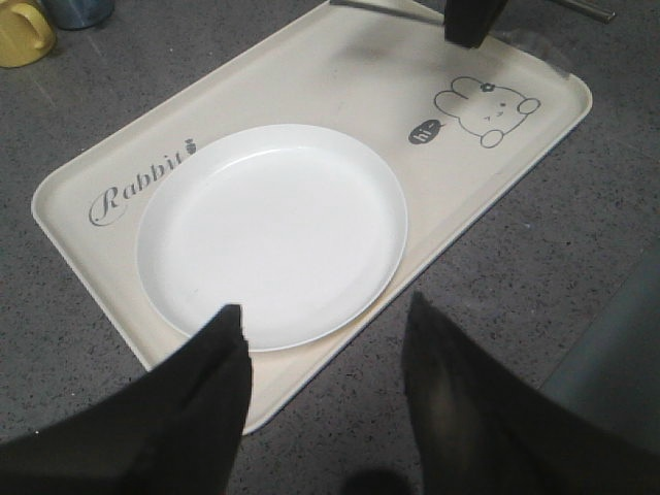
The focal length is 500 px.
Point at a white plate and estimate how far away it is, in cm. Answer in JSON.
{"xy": [281, 222], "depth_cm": 36.4}
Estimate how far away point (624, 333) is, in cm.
29.5
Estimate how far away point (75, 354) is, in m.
0.325
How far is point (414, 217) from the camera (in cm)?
35.6
